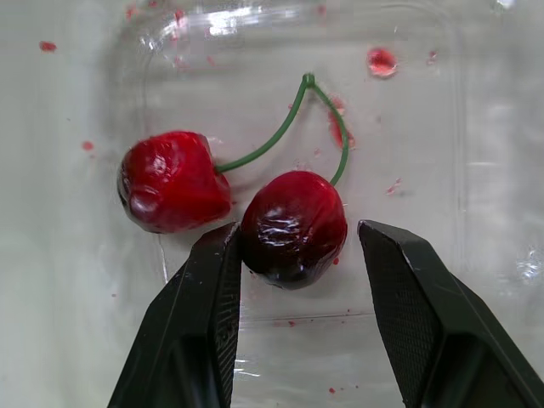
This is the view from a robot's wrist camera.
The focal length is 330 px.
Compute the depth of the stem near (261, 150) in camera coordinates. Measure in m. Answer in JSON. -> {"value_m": 0.105}
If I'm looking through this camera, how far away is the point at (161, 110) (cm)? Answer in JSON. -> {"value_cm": 10.8}
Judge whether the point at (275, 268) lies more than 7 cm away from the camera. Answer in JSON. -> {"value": true}
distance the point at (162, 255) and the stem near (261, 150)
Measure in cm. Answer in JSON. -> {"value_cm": 4.8}
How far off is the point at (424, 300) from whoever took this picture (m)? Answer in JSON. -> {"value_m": 0.064}
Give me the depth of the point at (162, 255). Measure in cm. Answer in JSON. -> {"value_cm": 11.1}
